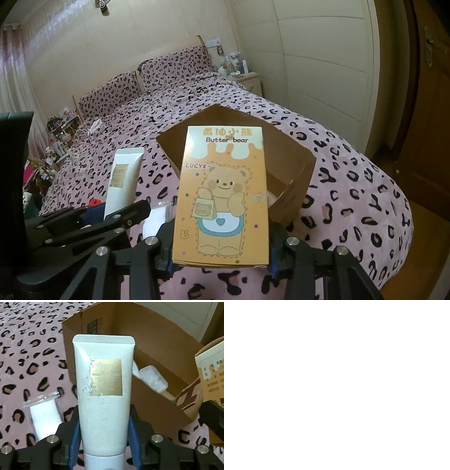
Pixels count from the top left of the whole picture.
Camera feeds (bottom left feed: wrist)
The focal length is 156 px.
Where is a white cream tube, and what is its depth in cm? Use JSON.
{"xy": [102, 397], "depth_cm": 9.4}
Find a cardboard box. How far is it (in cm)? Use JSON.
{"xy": [134, 331], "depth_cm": 32.4}
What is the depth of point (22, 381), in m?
0.346
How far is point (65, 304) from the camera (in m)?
0.633
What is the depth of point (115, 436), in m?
0.090
